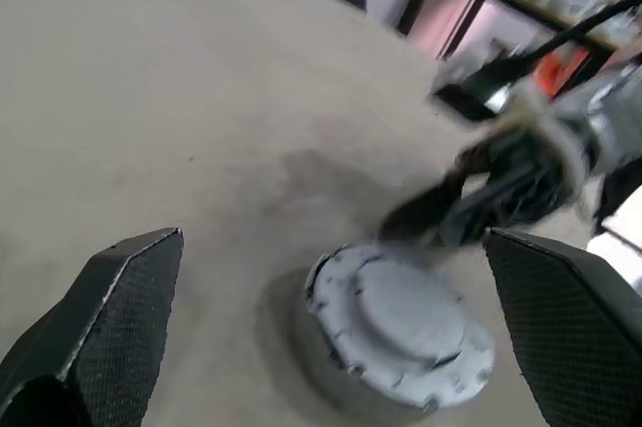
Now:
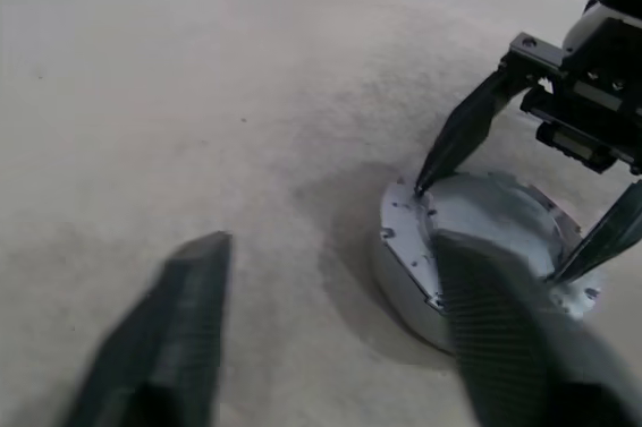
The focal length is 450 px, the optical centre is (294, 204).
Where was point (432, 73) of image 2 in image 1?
[368, 150]
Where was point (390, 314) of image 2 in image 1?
[306, 371]
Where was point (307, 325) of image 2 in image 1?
[228, 374]
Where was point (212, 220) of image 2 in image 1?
hidden
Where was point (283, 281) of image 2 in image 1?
[209, 328]
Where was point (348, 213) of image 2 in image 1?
[279, 270]
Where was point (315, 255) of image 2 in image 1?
[243, 306]
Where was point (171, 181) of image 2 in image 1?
[111, 212]
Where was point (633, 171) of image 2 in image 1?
hidden
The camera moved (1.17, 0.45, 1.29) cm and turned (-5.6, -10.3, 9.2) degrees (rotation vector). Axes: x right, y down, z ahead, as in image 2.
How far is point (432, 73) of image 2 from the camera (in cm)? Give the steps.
Match in image 1: (368, 150)
Lens distortion: small
With the camera's turn undone = (368, 150) rotated by (5.6, 10.3, -9.2) degrees = (442, 82)
Disparity in x = 442 − 432 = 10 px
Pixels from centre = 442 − 294 = 148 px
Depth = (focal length × move right − pixels from centre × move ahead) / disparity = (450 × 1.17 − 148 × 1.29) / 10 = (526.5 − 190.92) / 10 = 335.58 / 10 = 33.6 cm
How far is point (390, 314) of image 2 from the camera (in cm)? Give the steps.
Match in image 1: (306, 371)
Lens distortion: small
With the camera's turn undone = (306, 371) rotated by (5.6, 10.3, -9.2) degrees = (410, 316)
Disparity in x = 410 − 390 = 20 px
Pixels from centre = 410 − 294 = 116 px
Depth = (focal length × move right − pixels from centre × move ahead) / disparity = (450 × 1.17 − 116 × 1.29) / 20 = (526.5 − 149.64) / 20 = 376.86 / 20 = 18.8 cm
